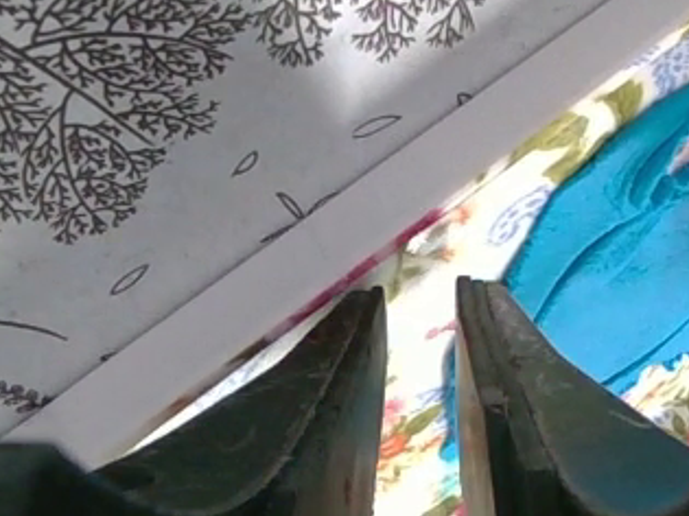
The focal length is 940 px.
The distance from the camera to point (477, 68) is 5 in.
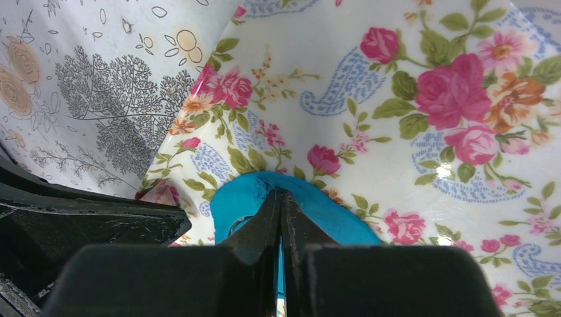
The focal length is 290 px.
The distance from the camera to point (339, 230) is 6 in.
